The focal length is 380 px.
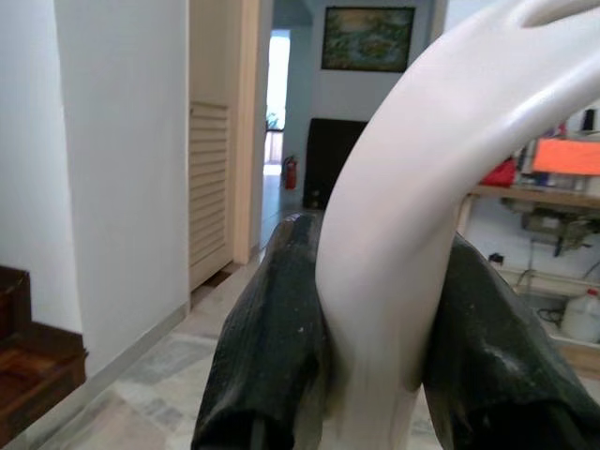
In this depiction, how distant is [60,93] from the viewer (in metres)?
0.952

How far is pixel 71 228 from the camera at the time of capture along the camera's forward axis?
3.375 feet

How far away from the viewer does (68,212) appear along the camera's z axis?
39.99 inches

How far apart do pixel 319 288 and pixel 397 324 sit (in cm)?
1.4

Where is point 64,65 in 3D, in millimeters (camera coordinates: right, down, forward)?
(-596, -391, 953)

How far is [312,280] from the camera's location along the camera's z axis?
2.51 inches

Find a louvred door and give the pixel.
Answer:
[212,188]

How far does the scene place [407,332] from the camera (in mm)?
62

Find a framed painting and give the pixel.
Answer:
[367, 38]

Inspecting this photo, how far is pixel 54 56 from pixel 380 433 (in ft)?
3.744

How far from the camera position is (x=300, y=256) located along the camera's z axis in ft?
0.223

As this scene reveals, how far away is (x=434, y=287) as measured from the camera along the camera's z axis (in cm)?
6.0

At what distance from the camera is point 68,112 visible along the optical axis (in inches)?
38.50

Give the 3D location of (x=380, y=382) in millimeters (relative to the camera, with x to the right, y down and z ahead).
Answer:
(14, 29, 67)

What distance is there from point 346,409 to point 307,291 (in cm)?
2.7
